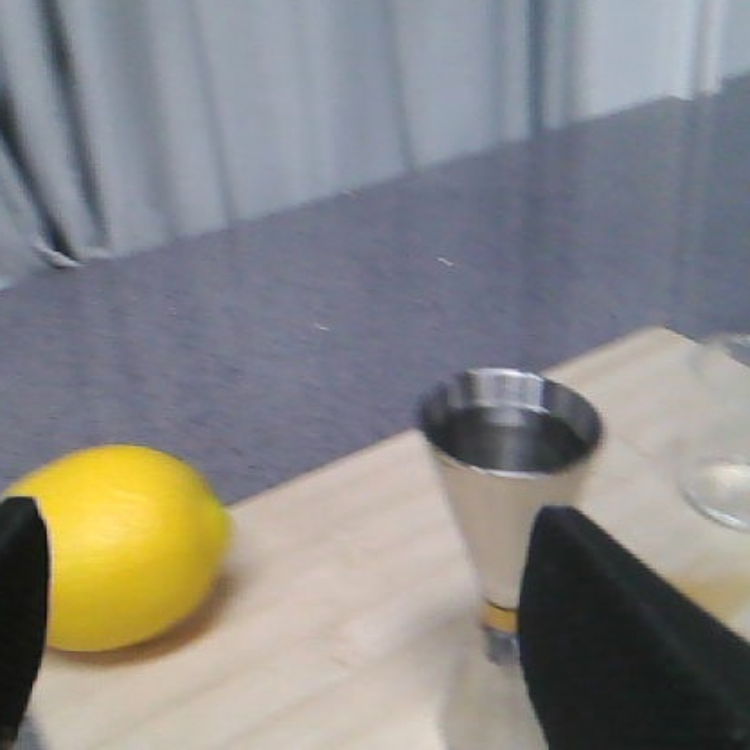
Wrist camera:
If a detector's box for the jigger at (508, 545) landed squarely on the lemon at (121, 542), is the box displaced to the left or right of where it belongs?
Answer: Left.
After a 90-degree counterclockwise rotation of the image, is the lemon at (121, 542) positioned above or below the jigger at (508, 545)?
Answer: Below.
